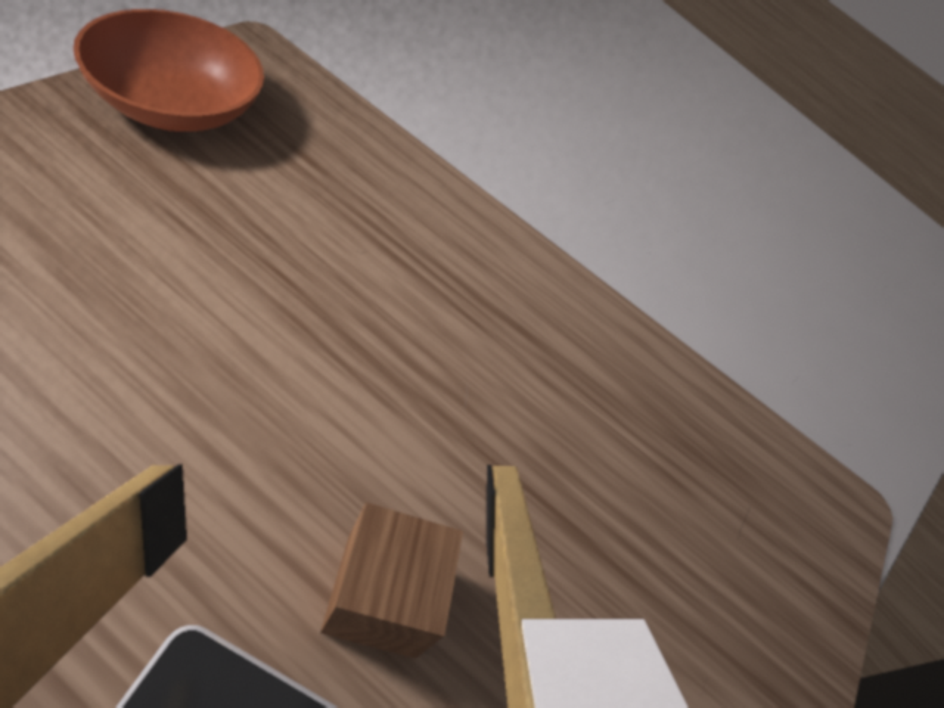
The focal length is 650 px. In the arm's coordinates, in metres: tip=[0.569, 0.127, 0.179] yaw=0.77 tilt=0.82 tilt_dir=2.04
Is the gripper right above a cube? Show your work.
Cube: at (394, 583)
Where the gripper would land if lowered straight down: (280, 641)
Offset right in the picture ≈ 0.037 m
Offset up in the picture ≈ 0.015 m
Picture right, in the arm's axes = (cos(yaw), sin(yaw)) = (cos(0.77), sin(0.77)) = (0.718, 0.696)
Picture up, in the arm's axes = (-sin(yaw), cos(yaw)) = (-0.696, 0.718)
Move = offset right * picture right + offset up * picture up = 0.037 * (0.718, 0.696) + 0.015 * (-0.696, 0.718) = (0.016, 0.037) m
Target = tip + move = (0.569, 0.127) + (0.016, 0.037) = (0.585, 0.164) m
Distance to move = sqrt(0.016^2 + 0.037^2) = 0.040 m
Lined up (within 0.02 m)? 0.040 >= 0.02, so no
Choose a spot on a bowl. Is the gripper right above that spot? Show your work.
Bowl: at (168, 68)
Where the gripper would land if lowered straight down: (280, 641)
Offset right in the picture ≈ -0.131 m
Offset up in the picture ≈ 0.350 m
Picture right, in the arm's axes = (cos(yaw), sin(yaw)) = (cos(0.77), sin(0.77)) = (0.718, 0.696)
Picture up, in the arm's axes = (-sin(yaw), cos(yaw)) = (-0.696, 0.718)
Move = offset right * picture right + offset up * picture up = -0.131 * (0.718, 0.696) + 0.350 * (-0.696, 0.718) = (-0.338, 0.160) m
Target = tip + move = (0.569, 0.127) + (-0.338, 0.160) = (0.231, 0.287) m
Distance to move = sqrt((-0.338)^2 + 0.160^2) = 0.374 m
Lined up (within 0.02 m)? 0.374 >= 0.02, so no
